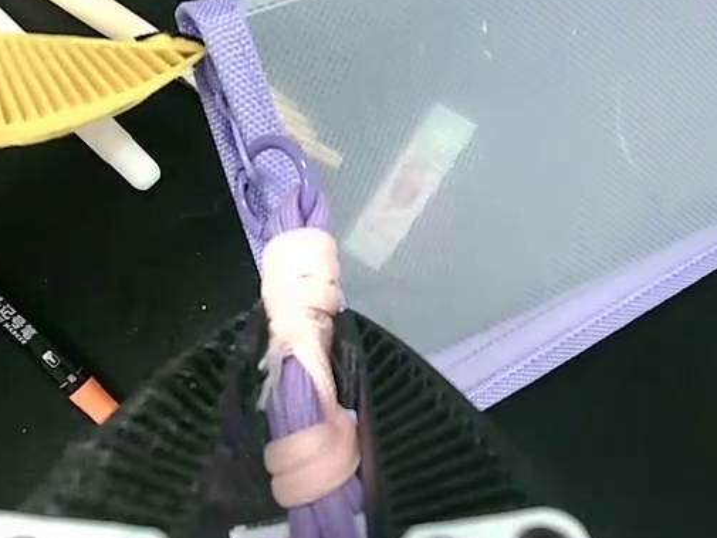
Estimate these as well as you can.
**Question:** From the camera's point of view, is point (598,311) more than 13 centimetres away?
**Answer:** Yes.

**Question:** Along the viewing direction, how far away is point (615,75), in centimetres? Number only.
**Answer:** 23.5

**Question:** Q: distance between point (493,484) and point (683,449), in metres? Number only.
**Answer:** 0.208

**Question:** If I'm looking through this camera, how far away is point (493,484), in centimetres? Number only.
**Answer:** 9.1

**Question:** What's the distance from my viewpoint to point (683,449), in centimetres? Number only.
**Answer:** 26.3

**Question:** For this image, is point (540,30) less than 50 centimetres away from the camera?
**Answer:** Yes.

